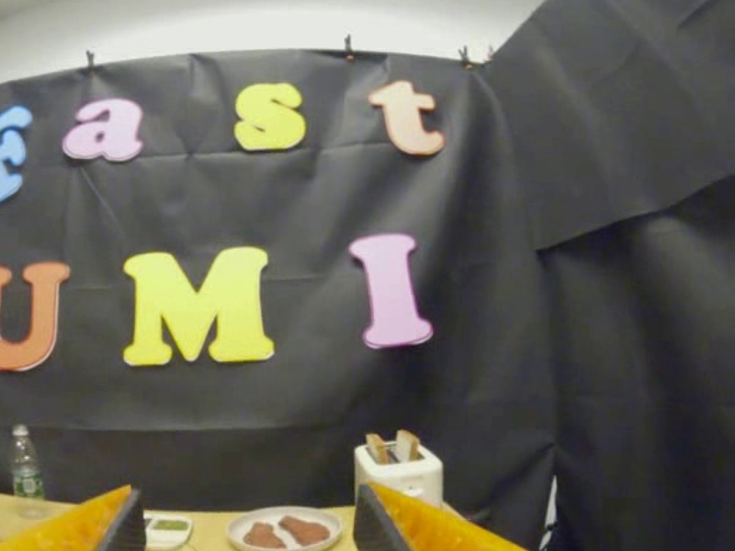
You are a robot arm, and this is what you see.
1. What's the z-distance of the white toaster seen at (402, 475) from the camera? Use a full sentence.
Looking through the camera, the white toaster seen at (402, 475) is about 0.63 m away.
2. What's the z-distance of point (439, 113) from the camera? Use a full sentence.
Looking through the camera, point (439, 113) is about 1.31 m away.
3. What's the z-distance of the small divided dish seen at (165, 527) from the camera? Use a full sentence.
Looking through the camera, the small divided dish seen at (165, 527) is about 0.64 m away.
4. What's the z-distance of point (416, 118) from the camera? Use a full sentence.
Looking through the camera, point (416, 118) is about 1.28 m away.
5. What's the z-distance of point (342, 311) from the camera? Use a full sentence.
Looking through the camera, point (342, 311) is about 1.05 m away.
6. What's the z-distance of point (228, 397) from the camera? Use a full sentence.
Looking through the camera, point (228, 397) is about 0.94 m away.
